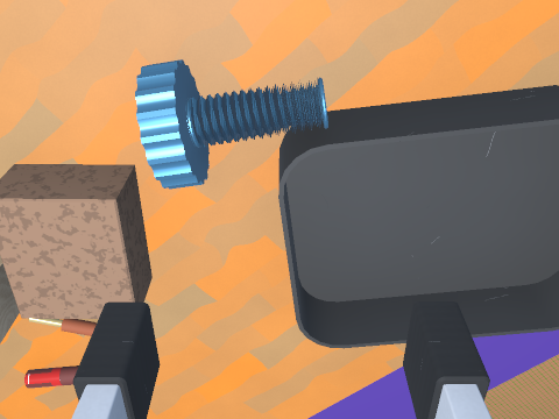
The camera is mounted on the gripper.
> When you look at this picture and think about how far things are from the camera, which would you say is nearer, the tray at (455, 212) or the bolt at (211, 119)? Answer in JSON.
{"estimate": "bolt"}
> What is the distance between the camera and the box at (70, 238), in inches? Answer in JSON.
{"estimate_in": 8.6}
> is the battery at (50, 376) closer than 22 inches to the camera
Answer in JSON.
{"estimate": true}
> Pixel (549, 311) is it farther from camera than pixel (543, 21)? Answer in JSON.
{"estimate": true}
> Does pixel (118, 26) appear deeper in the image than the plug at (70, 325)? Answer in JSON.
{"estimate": false}
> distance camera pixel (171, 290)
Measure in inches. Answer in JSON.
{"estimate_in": 10.9}
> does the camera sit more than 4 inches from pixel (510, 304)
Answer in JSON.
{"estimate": true}
